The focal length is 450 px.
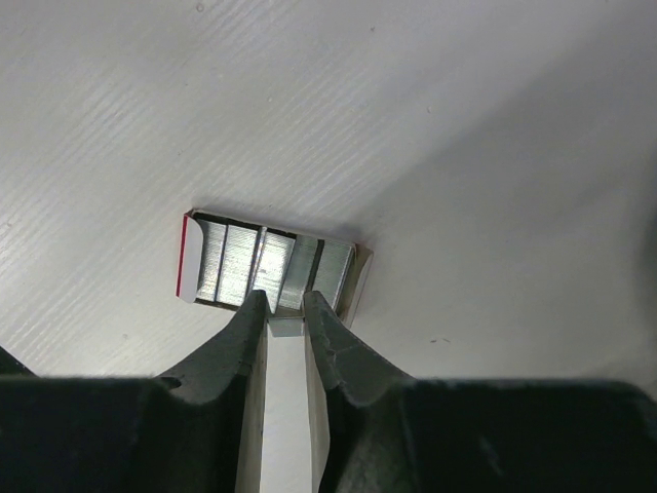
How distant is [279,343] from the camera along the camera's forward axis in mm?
204

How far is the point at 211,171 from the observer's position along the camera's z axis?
0.565ft

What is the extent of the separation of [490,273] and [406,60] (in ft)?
0.301

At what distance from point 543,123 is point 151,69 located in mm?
143

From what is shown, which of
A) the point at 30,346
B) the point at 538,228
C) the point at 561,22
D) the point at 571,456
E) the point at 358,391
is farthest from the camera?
the point at 30,346

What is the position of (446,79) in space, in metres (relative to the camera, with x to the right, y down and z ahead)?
(0.041, -0.058, 0.159)

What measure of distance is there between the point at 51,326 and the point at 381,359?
0.184 meters

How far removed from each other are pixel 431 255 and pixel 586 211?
2.36 inches

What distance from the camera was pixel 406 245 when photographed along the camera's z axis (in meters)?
0.184

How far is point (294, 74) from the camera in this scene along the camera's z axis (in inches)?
6.23

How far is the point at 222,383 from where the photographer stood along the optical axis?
0.234 feet

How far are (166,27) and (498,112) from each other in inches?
4.78

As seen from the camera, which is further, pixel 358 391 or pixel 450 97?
pixel 450 97

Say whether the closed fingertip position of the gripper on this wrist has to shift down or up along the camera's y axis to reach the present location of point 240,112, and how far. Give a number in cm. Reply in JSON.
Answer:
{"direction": "up", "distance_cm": 6.7}

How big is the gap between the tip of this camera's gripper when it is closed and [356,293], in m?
0.045

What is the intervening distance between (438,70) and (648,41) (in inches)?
2.64

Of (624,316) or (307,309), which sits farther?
(624,316)

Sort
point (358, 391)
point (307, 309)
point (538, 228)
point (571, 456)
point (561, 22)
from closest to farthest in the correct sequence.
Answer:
point (571, 456) → point (358, 391) → point (307, 309) → point (561, 22) → point (538, 228)

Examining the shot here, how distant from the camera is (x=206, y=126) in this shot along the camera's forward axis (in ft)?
0.542

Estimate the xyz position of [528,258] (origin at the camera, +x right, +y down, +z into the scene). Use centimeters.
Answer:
(8.0, 0.5, 18.6)

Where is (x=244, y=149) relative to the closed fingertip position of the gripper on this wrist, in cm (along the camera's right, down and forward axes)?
(-1.8, -5.5, 2.0)

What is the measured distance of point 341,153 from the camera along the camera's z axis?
0.169m

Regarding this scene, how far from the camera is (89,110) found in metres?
0.162

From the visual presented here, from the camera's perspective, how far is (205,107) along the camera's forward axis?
16.2 cm

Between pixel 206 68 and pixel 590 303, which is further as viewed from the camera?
pixel 590 303

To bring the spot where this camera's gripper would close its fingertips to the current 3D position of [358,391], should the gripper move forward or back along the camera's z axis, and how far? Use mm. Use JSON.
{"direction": "back", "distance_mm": 79}

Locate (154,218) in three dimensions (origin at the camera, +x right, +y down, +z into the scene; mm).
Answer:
(-73, -12, 180)
